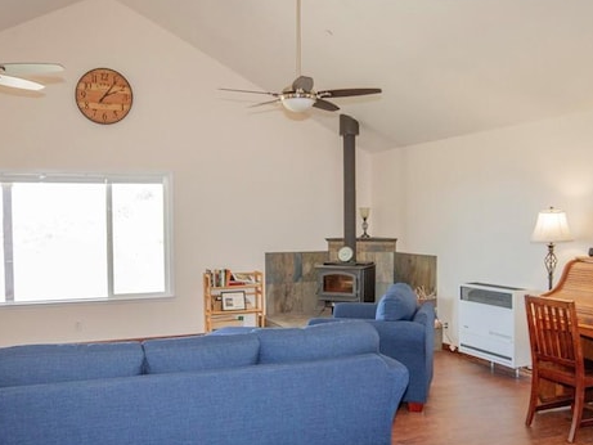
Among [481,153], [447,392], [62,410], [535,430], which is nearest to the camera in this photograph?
[62,410]

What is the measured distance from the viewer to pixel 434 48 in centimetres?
505

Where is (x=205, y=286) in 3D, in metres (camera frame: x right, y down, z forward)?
(-1.21, 0.85, 7.30)

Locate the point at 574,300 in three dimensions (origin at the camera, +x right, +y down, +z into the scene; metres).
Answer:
(2.16, 0.61, 4.30)

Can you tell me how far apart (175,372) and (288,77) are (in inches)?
196

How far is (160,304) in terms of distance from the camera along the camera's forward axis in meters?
7.25

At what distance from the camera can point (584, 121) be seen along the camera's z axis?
16.4 feet

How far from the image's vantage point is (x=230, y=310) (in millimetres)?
7305

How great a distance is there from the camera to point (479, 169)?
20.5ft

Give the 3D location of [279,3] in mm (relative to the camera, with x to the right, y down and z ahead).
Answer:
(-161, -2106, 5385)

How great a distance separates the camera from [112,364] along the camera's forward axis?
2693mm

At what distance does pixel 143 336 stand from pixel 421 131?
4.41 metres

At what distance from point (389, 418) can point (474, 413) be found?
164cm

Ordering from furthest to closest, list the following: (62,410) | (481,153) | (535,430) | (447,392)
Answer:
(481,153), (447,392), (535,430), (62,410)

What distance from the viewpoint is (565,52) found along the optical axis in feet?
14.3

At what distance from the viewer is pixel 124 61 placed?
708 centimetres

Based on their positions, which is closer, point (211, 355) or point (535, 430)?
point (211, 355)

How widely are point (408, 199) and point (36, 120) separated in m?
4.83

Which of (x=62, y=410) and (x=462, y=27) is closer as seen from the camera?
(x=62, y=410)

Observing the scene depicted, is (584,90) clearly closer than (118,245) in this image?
Yes

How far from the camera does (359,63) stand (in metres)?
5.91

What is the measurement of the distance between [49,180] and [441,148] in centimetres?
486

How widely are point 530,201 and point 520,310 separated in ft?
3.61
